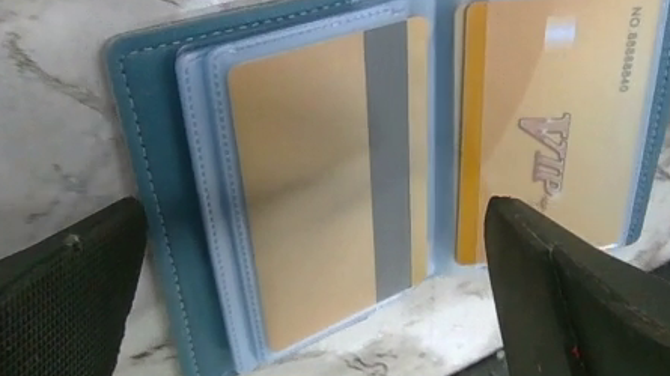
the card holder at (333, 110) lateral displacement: right: 0.004 metres
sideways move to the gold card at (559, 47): right: 0.065 metres
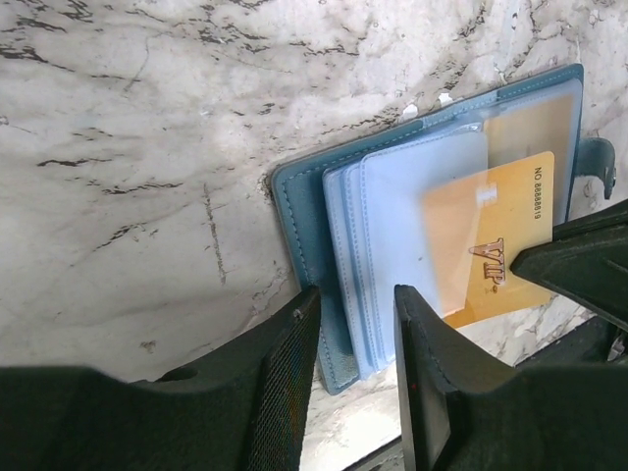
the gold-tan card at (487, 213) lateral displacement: right: 0.052 metres
